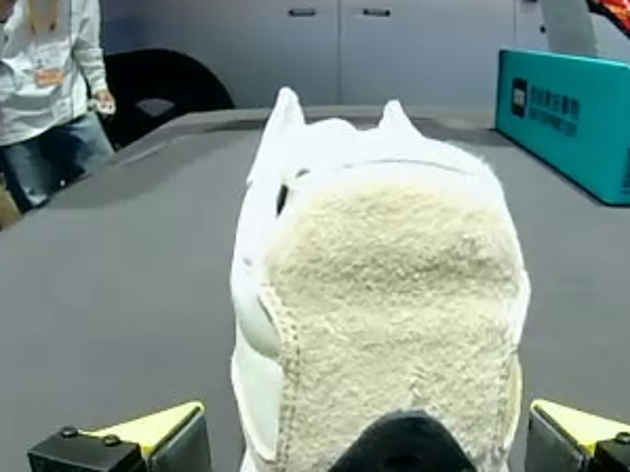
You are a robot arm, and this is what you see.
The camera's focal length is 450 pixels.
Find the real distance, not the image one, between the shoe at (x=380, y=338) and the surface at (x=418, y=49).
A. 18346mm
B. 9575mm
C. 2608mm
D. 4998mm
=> C
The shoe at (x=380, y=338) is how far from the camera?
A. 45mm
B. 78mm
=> B
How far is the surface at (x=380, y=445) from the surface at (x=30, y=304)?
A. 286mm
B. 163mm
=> A
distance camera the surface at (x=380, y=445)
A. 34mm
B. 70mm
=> B
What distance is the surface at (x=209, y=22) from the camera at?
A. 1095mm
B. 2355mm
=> B
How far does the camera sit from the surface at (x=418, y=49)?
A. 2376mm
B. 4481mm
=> A
